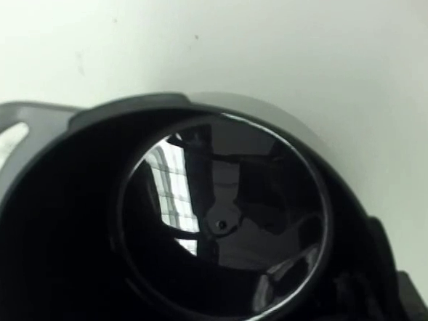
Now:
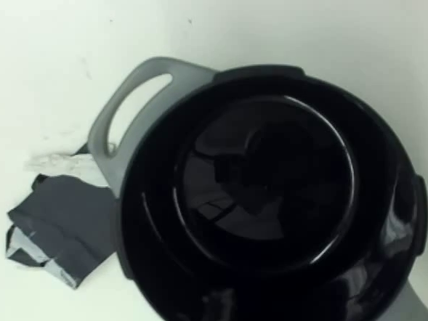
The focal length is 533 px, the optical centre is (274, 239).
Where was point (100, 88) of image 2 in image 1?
[91, 86]
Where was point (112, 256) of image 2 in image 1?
hidden
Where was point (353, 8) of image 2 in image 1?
[358, 55]
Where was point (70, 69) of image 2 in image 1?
[62, 60]
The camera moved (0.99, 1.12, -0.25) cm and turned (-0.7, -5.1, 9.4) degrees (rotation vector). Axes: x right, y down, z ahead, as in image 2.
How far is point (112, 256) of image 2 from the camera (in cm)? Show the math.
Match in image 1: hidden, so can't triangulate
Depth by eye ≈ 28.3 cm
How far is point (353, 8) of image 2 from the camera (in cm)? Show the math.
Match in image 1: (358, 55)
Lens distortion: small
Corrected for the turn = (358, 55) rotated by (0.7, 5.1, -9.4) degrees = (375, 29)
Parallax in x = 375 - 353 = 22 px
Pixels from centre = 375 - 274 = 101 px
Depth = (focal length × move right - pixels from centre × move ahead) / parallax = (533 × 0.99 - 101 × (-0.25)) / 22 = (527.67 - (-25.25)) / 22 = 552.92 / 22 = 25.1 cm
